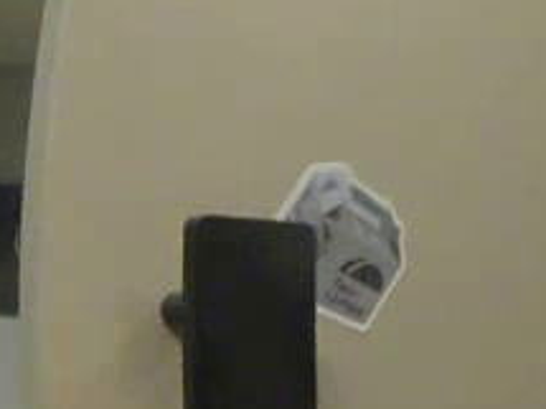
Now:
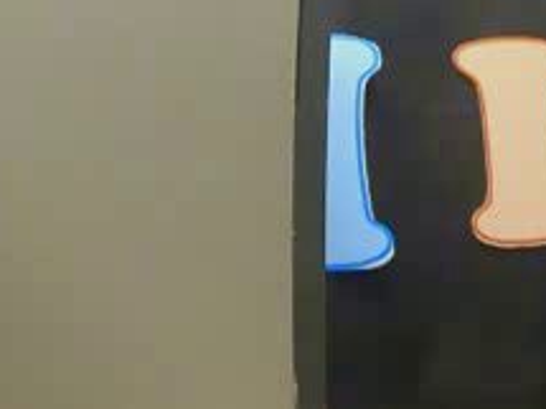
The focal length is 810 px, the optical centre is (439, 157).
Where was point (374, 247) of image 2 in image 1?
out of view
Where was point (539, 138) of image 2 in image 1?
out of view
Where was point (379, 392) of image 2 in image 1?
out of view
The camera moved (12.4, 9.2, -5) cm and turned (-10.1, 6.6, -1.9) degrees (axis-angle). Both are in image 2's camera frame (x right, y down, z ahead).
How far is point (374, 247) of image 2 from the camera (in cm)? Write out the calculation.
In image 1: out of view, so can't triangulate
Depth ~ 91.5 cm
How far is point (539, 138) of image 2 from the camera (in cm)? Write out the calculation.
In image 1: out of view, so can't triangulate
Depth ~ 108.0 cm
